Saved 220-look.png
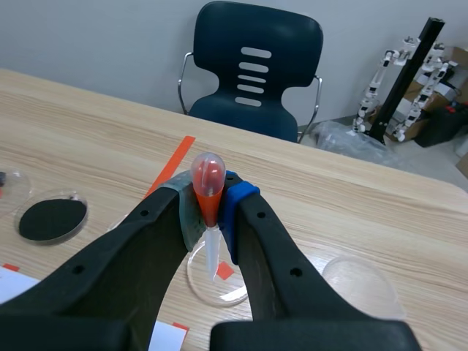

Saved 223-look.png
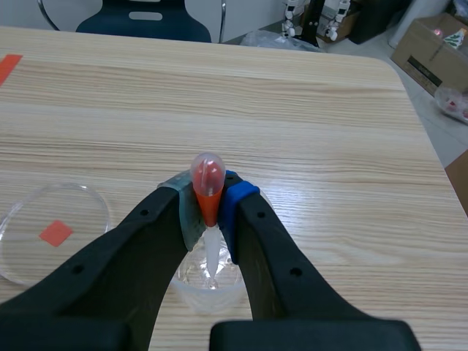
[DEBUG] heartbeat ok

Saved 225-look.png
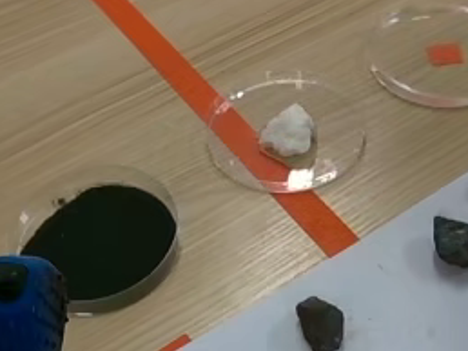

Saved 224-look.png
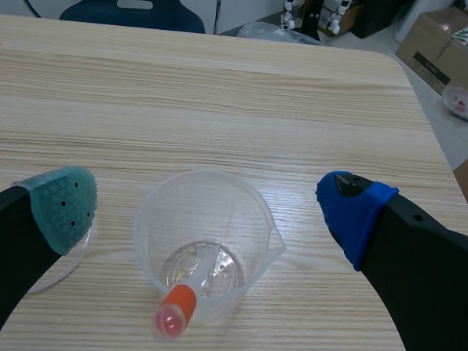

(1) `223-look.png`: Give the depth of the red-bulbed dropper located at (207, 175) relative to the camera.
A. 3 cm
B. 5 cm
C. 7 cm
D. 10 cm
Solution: D
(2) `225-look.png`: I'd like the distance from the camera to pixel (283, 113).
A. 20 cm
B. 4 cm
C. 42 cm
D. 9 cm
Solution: C
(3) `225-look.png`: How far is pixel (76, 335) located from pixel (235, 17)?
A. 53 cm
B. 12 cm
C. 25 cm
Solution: C
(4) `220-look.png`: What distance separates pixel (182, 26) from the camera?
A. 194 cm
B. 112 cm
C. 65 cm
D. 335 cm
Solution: B
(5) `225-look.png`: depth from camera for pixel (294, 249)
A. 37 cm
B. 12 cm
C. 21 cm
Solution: A
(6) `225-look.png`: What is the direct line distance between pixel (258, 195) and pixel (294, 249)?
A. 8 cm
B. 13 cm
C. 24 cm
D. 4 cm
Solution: D
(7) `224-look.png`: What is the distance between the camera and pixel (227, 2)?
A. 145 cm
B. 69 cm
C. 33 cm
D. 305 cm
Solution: A
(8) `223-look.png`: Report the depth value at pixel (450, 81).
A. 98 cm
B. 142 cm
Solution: B
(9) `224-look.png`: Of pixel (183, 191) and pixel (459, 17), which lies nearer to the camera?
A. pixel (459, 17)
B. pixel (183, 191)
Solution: B
